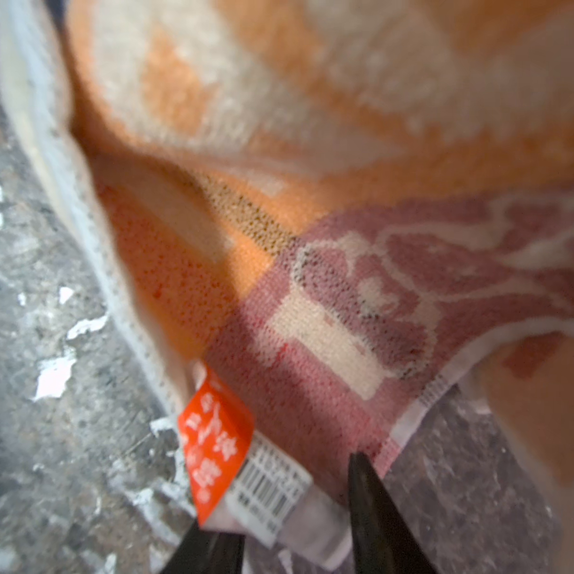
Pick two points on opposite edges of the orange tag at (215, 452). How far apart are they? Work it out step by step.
Physical span ~ 1.4 cm
Opposite edges: (180, 433), (240, 466)
Span in the image = sqrt((240 - 180)**2 + (466 - 433)**2) = 68 px
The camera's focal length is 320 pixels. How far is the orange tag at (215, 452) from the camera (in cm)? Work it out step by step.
Depth = focal length * physical span / span in the image = 320 * 1.4 / 68 = 6.6 cm
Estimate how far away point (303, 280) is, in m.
0.093
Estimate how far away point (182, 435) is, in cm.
6.8
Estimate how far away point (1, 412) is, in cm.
8.5
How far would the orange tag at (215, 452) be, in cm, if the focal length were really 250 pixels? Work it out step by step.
Depth = focal length * physical span / span in the image = 250 * 1.4 / 68 = 5.1 cm
